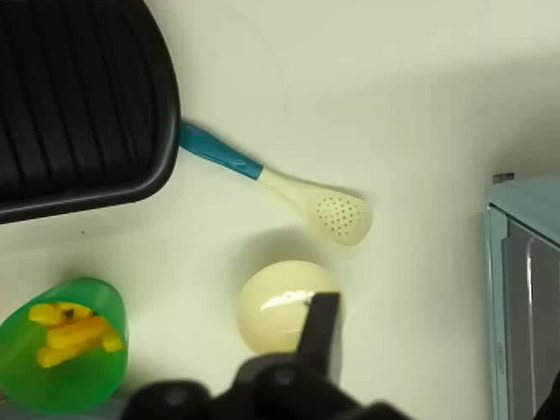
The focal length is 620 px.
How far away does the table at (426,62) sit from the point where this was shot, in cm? 44.5 cm
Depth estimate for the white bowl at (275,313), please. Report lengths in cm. 48.0 cm
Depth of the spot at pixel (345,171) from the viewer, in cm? 46.3 cm
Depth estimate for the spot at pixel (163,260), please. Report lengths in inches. 18.6 in
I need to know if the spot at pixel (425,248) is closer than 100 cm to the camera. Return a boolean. true
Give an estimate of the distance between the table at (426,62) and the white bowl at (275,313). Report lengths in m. 0.219 m
